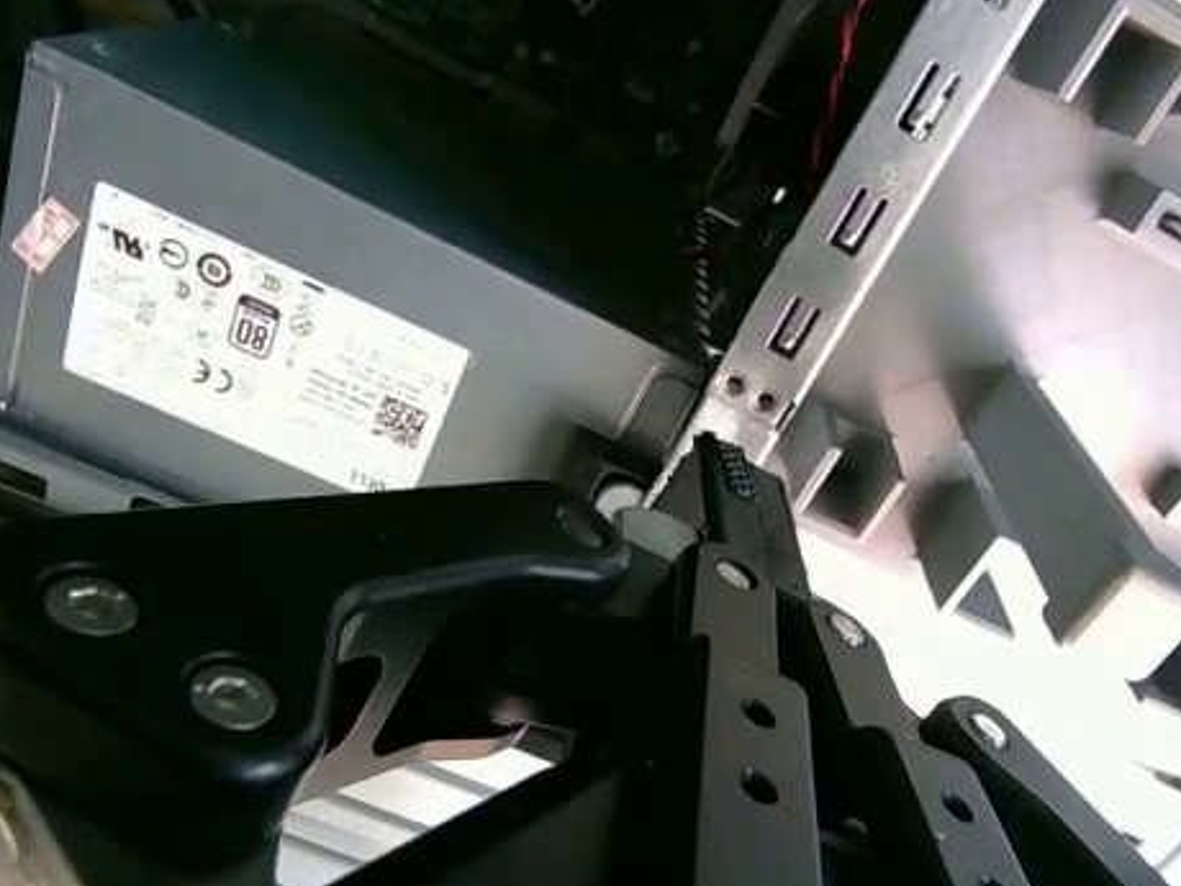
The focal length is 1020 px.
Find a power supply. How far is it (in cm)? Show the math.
Position in the image: (219, 242)
Edges: (3, 231), (679, 332)
Apparent span = sqrt((679 - 3)^2 + (332 - 231)^2) = 684 px
Real span ≈ 13.6 cm
Depth = focal length * real span / apparent span = 1020 * 13.6 / 684 = 20.3 cm
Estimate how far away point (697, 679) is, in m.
0.098
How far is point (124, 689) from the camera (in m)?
0.072
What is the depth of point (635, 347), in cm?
20.7
